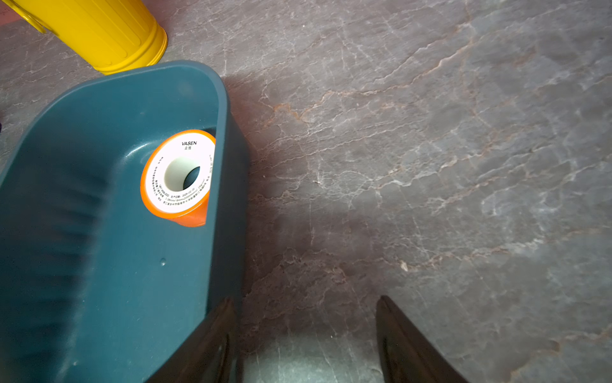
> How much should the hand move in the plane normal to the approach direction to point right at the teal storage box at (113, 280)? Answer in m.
Left by 0.153 m, down by 0.051 m.
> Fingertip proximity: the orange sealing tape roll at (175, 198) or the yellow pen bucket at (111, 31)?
The orange sealing tape roll.
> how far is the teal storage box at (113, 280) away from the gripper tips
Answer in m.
Roughly 0.172 m.
